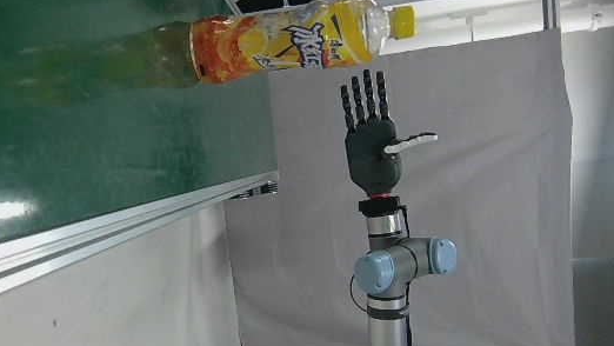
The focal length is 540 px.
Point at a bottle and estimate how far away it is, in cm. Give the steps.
Pixel: (341, 31)
Endpoints: (298, 6), (308, 68)
Apparent size = sqrt((308 - 298)^2 + (68 - 6)^2) = 63 px
True size: about 5.8 cm
Depth = focal length * true size / apparent size = 540 * 5.8 / 63 = 49.7 cm
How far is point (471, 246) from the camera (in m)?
1.467
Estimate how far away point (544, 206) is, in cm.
143.4
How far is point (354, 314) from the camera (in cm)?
153.4
